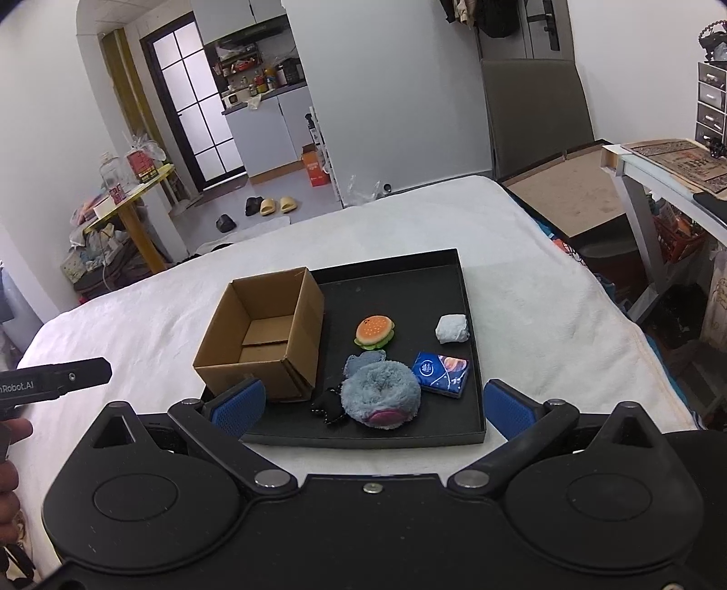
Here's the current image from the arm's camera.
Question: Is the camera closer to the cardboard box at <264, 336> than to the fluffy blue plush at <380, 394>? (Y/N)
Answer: N

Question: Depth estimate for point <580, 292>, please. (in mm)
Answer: 465

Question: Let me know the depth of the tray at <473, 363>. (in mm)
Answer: 446

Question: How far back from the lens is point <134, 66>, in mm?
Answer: 2084

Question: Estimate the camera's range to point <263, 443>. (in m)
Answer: 0.421

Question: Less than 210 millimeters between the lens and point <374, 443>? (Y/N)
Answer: N

